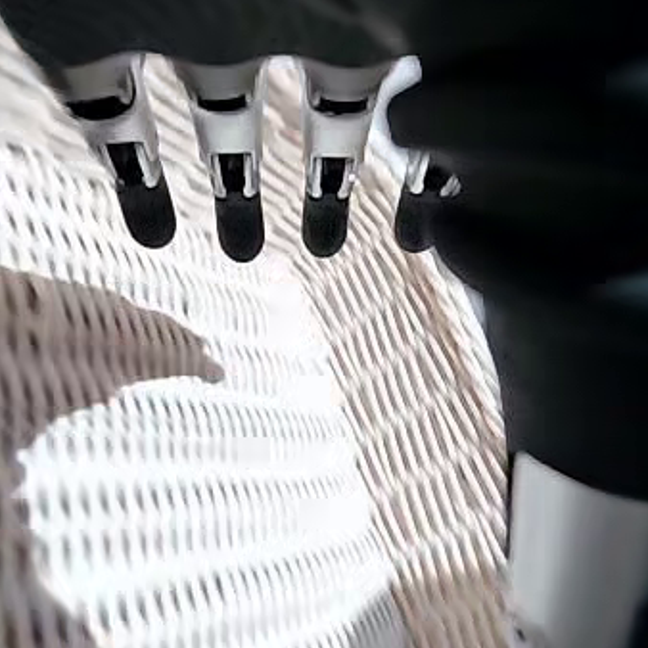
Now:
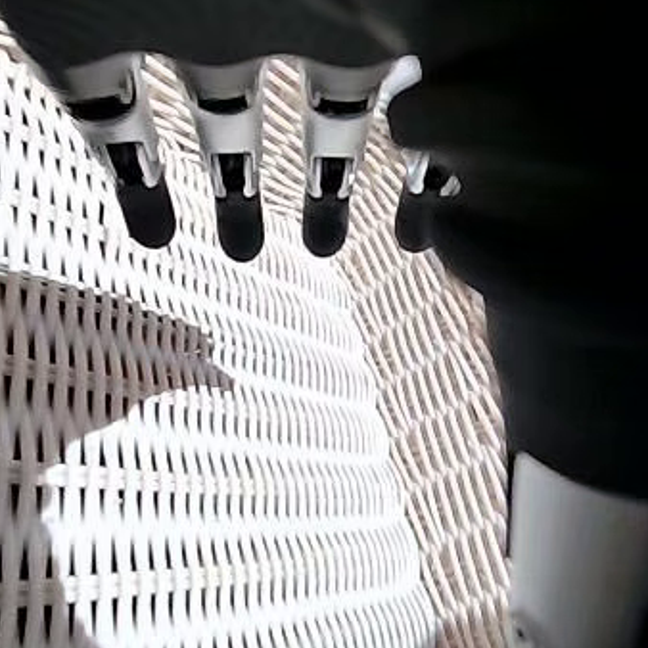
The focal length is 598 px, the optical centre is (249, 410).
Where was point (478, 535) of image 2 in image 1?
[448, 543]
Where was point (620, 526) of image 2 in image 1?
on the gripper
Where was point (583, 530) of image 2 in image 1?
on the gripper
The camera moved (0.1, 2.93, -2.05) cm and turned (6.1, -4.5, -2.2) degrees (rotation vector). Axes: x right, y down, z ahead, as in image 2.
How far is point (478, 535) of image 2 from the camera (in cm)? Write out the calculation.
In image 1: (448, 543)
Lens distortion: small
Corrected for the turn = (448, 543) rotated by (-6.1, 4.5, 2.2) degrees = (502, 626)
Shift in y = 626 - 535 = 91 px
Pixels from centre = 626 - 410 = 216 px
Depth = (focal length × move down - pixels from centre × move ahead) / shift = (598 × 2.93 - 216 × (-2.05)) / 91 = (1752.14 - (-442.8)) / 91 = 2194.94 / 91 = 24.1 cm
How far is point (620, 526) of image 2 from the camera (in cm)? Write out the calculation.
In image 1: it moves with the camera, so can't triangulate
Estimated depth ≈ 6.3 cm
